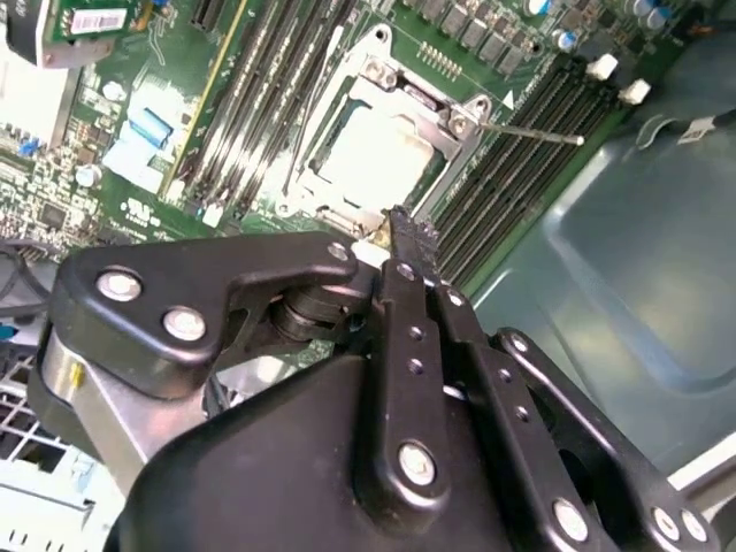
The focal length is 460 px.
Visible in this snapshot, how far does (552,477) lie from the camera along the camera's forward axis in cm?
7.1

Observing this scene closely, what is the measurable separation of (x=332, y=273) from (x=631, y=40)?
187 millimetres

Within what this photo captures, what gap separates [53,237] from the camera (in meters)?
0.244

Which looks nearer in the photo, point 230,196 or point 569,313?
point 569,313

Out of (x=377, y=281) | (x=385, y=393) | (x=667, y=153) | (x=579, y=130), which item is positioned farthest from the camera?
(x=579, y=130)

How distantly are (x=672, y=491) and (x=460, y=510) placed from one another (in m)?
0.052

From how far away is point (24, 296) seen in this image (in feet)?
0.840

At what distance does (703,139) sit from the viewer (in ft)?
0.576

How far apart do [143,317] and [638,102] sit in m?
0.214

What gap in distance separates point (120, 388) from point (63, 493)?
8.75 inches

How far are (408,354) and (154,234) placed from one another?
20.4 centimetres

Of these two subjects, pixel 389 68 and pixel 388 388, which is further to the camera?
pixel 389 68

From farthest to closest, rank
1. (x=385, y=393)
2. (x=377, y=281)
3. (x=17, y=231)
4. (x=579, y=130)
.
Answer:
(x=17, y=231)
(x=579, y=130)
(x=377, y=281)
(x=385, y=393)

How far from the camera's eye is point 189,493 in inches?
2.03

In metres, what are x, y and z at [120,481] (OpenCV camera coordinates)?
(-0.036, 0.031, 0.066)

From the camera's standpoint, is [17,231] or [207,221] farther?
[17,231]

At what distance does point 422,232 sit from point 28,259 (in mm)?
242

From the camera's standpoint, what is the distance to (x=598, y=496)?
0.295 feet

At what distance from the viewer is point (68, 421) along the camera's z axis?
0.077 metres

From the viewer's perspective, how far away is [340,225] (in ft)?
0.779

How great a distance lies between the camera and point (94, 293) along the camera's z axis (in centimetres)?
6.6

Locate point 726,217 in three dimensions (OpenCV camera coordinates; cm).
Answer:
(12.2, -1.9, 15.3)

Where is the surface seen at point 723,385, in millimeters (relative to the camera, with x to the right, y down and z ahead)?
(102, 32, 129)
